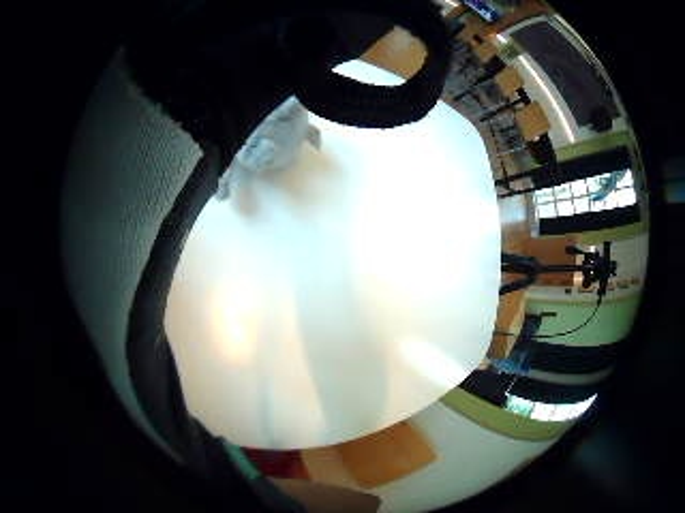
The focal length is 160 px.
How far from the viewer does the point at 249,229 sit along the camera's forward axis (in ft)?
0.51

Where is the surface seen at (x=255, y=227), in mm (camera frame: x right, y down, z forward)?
(-98, -20, 157)

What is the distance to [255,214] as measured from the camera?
0.16 m

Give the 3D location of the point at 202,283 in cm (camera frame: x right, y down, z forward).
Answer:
(-15.6, 3.9, 13.2)

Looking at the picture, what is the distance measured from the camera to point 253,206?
0.16 metres

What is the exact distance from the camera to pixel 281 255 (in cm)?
16.5

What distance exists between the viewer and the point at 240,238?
0.495 ft

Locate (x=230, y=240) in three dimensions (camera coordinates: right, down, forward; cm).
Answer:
(-12.4, -0.7, 14.6)

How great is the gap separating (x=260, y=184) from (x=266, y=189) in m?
0.01

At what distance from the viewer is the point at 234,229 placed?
0.488ft

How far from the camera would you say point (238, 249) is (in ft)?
0.49

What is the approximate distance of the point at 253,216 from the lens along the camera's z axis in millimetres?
157

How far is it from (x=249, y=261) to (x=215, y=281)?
0.04m

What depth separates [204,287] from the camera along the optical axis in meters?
0.13
